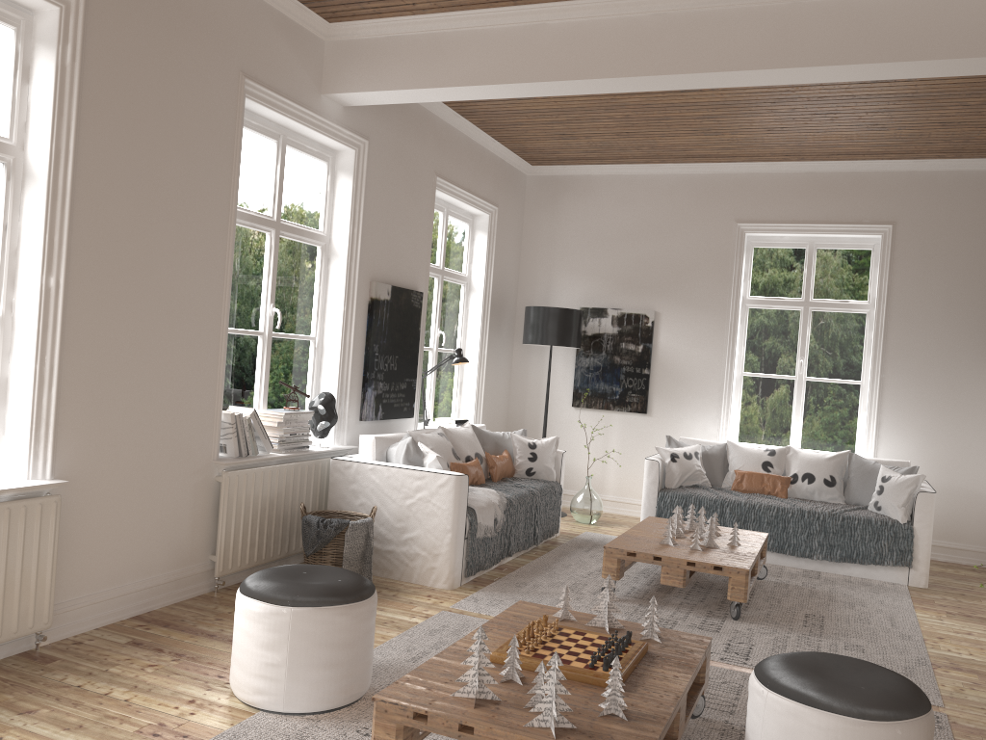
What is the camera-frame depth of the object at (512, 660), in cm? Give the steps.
Edge pixels: (514, 635), (513, 681)
Real size across the view ≈ 14.2 cm
Size in the image = sqrt((514 - 513)^2 + (681 - 635)^2) = 46 px
Focal length ≈ 850 px
Distance = focal length * real size / size in the image = 850 * 14.2 / 46 = 262.4 cm
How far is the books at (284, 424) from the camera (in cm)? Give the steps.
Edge pixels: (262, 423), (308, 425)
Real size across the view ≈ 26.5 cm
Size in the image = sqrt((308 - 262)^2 + (425 - 423)^2) = 46 px
Distance = focal length * real size / size in the image = 850 * 26.5 / 46 = 489.7 cm
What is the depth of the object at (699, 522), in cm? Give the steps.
Edge pixels: (702, 506), (702, 538)
Real size across the view ≈ 19.3 cm
Size in the image = 538 - 506 = 32 px
Distance = focal length * real size / size in the image = 850 * 19.3 / 32 = 512.7 cm
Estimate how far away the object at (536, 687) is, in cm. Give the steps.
Edge pixels: (543, 661), (525, 707)
Real size across the view ≈ 14.2 cm
Size in the image = sqrt((543 - 525)^2 + (707 - 661)^2) = 49 px
Distance = focal length * real size / size in the image = 850 * 14.2 / 49 = 246.3 cm
